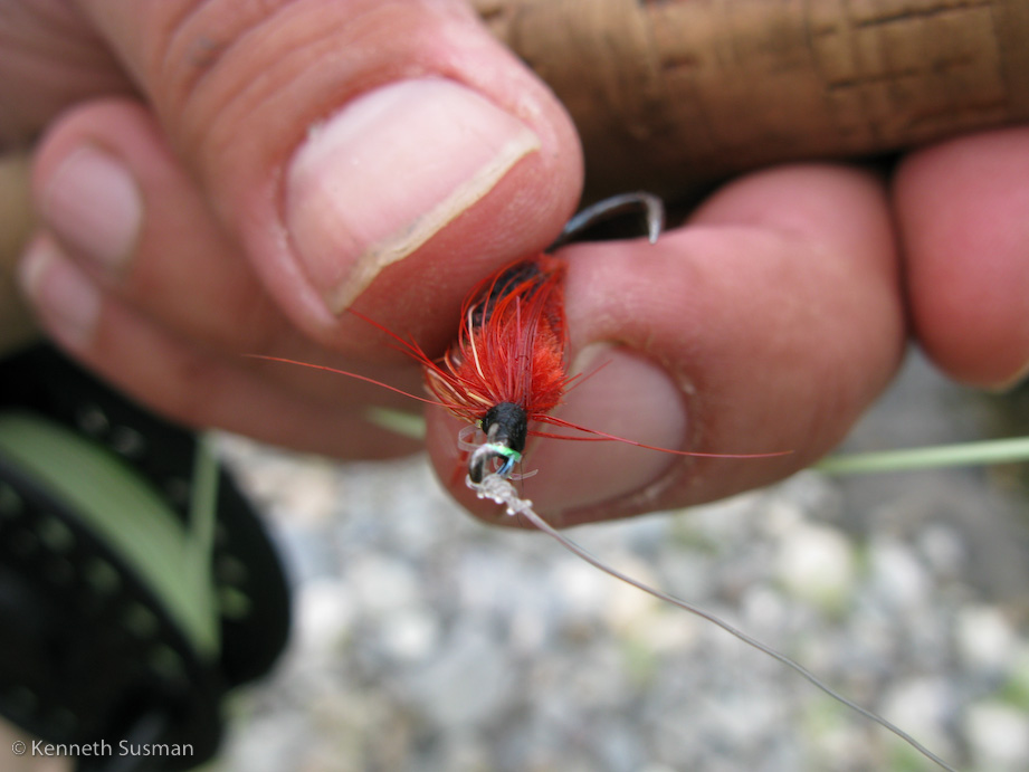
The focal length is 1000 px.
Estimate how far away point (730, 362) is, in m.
0.065
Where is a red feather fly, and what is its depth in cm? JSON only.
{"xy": [514, 354], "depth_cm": 6.0}
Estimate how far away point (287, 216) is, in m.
0.066
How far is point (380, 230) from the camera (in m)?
0.060
